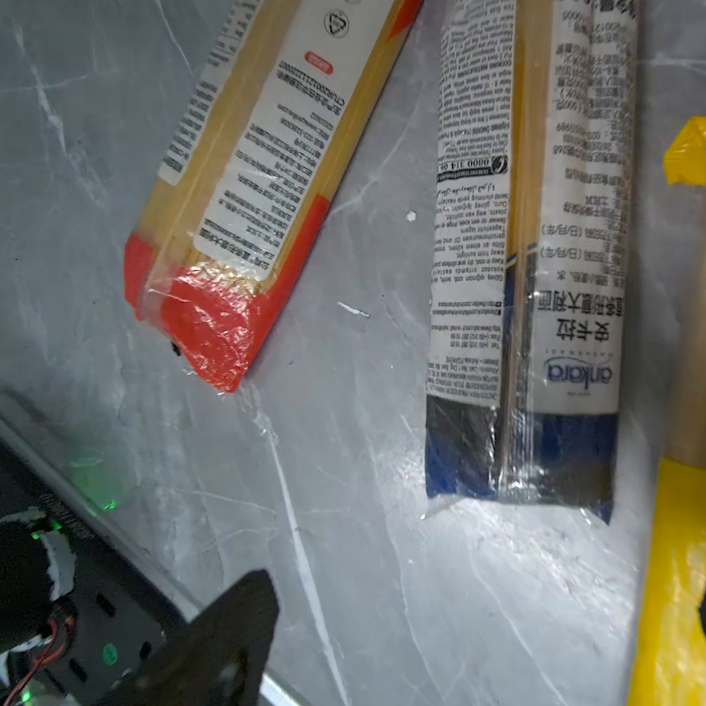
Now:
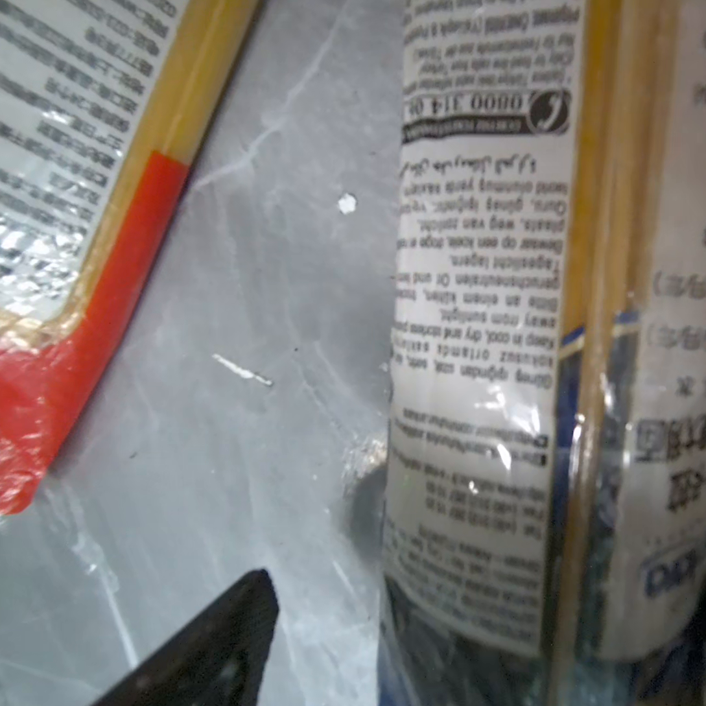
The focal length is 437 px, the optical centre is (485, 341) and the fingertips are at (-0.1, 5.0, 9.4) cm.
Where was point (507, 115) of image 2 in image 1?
[482, 167]
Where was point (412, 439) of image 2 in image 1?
[443, 316]
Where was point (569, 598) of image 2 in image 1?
[511, 377]
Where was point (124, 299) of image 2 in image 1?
[294, 271]
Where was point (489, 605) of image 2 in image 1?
[477, 384]
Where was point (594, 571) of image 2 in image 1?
[522, 364]
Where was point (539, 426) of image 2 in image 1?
[497, 298]
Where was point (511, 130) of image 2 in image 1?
[484, 173]
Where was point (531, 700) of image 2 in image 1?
[495, 431]
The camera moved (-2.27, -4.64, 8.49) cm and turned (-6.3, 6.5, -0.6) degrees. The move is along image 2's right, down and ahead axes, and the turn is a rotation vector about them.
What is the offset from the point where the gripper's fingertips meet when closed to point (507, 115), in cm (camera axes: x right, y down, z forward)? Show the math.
Same point in image 1: (482, 167)
Lens distortion: small
Without the rotation = (482, 167) rotated by (6.3, -6.5, 0.6) degrees = (433, 107)
Shift in x = 433 - 507 = -74 px
Pixels from centre = 433 - 485 = -52 px
Depth = (focal length * move right - pixels from centre * move ahead) / shift = (437 * (-2.27) - (-52) * 8.49) / (-74) = (-991.99 - (-441.48)) / (-74) = -550.51 / (-74) = 7.4 cm
Right of the camera ≈ 0.4 cm
Down from the camera ≈ -3.6 cm
Offset = (right, down, depth) - fingertips = (0.4, -3.6, 7.4) - (-0.1, 5.0, 9.4) = (0.5, -8.6, -2.0) cm
Between the fingers? no
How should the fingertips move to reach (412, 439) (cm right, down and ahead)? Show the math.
Same point in image 1: (443, 316)
Lens distortion: small
Without the rotation = (443, 316) rotated by (6.3, -6.5, 0.6) degrees = (392, 266)
Shift in y = 266 - 439 = -173 px
Pixels from centre = 266 - 341 = -75 px
Depth = (focal length * move down - pixels from centre * move ahead) / shift = (437 * (-4.64) - (-75) * 8.49) / (-173) = (-2027.68 - (-636.75)) / (-173) = -1390.93 / (-173) = 8.0 cm
Right of the camera = (x - centre x) * depth / focal length = (412 - 485) * 8.0 / 437 = -1.3 cm
Down from the camera = (y - centre y) * depth / focal length = (439 - 341) * 8.0 / 437 = 1.8 cm
Offset = (right, down, depth) - fingertips = (-1.3, 1.8, 8.0) - (-0.1, 5.0, 9.4) = (-1.2, -3.2, -1.4) cm
Between the fingers? no
